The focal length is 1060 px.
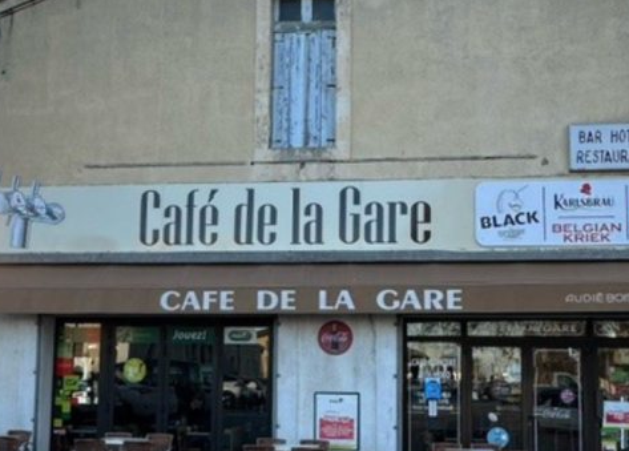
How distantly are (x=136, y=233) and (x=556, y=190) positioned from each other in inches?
244

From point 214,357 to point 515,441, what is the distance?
4.59 metres

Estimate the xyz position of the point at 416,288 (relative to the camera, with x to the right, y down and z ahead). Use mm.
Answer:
(1407, 857, 14577)

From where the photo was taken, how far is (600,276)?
14.3 meters

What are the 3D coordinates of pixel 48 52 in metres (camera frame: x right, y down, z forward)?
(-4.21, -2.74, 16.72)

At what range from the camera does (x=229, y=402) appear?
15975mm

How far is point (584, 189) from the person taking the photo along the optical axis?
1470 cm

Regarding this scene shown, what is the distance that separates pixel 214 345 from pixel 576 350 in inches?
210

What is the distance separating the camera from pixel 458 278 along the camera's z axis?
14.6m

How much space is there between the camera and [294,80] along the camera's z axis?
15.9m

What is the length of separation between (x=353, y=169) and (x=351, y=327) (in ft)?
7.50

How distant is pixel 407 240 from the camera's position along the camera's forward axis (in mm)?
15103

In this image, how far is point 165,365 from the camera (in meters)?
16.3

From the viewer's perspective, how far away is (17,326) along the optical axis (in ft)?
53.3

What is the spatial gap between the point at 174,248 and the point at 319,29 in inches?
155

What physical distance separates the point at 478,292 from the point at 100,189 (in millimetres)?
5935

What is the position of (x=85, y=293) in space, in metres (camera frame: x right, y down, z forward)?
(-3.31, 0.98, 15.44)

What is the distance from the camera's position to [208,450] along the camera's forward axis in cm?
1600
